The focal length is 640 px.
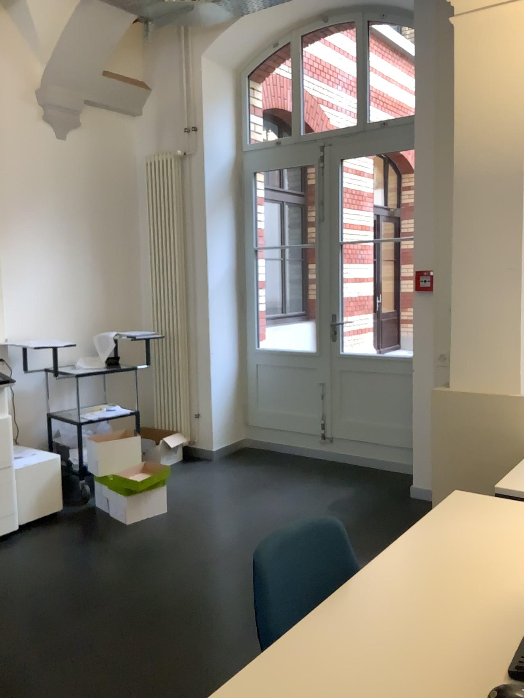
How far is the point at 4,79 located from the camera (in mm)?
4596

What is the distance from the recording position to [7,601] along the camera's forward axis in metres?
3.10

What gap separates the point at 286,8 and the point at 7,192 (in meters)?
2.42

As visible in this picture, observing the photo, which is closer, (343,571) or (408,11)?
(343,571)

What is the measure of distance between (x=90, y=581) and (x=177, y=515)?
38.3 inches

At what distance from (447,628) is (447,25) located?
9.12 feet

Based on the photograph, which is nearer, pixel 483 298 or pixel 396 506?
pixel 483 298

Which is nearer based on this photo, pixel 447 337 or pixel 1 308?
pixel 447 337

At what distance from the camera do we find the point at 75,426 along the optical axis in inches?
184

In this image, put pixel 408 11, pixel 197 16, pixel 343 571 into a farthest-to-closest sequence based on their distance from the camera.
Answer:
pixel 197 16, pixel 408 11, pixel 343 571

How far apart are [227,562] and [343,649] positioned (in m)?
2.17

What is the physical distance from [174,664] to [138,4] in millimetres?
4052

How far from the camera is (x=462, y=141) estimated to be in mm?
3092

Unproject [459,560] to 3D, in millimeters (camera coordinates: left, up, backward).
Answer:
(-559, -599, -1828)

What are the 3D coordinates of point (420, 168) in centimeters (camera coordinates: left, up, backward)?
(-91, 104, -364)

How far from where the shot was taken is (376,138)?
451 centimetres

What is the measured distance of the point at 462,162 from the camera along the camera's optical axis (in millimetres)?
3105

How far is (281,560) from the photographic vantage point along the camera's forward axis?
165cm

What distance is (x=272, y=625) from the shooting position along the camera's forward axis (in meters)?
1.58

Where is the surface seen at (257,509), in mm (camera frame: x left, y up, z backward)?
(32, -1077, -4300)

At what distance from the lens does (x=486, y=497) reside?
2.34m

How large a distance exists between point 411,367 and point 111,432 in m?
2.21

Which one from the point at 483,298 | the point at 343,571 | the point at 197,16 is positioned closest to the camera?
the point at 343,571
